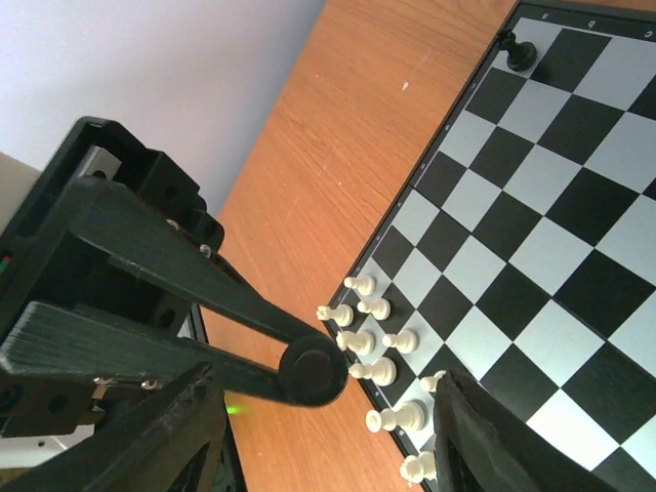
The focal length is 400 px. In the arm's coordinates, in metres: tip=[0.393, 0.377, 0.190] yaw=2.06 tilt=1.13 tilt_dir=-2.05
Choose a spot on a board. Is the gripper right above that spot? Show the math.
Board: pixel (508, 253)
Spot straight below the gripper: (336, 380)
Gap right in the image ~ -0.028 m, ignoring height (the point only appears right of the landing spot because of the viewpoint)
Gap up in the image ~ 0.073 m
Image right, in the arm's axes = (cos(yaw), sin(yaw)) = (cos(2.06), sin(2.06)) = (-0.470, 0.883)
Image up, in the arm's axes = (-sin(yaw), cos(yaw)) = (-0.883, -0.470)
Move = gap right * image right + gap up * image up = -0.028 * (-0.470, 0.883) + 0.073 * (-0.883, -0.470) = (-0.051, -0.059) m
Target = tip + move = (0.393, 0.377) + (-0.051, -0.059) = (0.342, 0.318) m
Length of the move = sqrt((-0.051)**2 + (-0.059)**2) = 0.078 m
Lined up (within 0.02 m)? 0.078 >= 0.02, so no
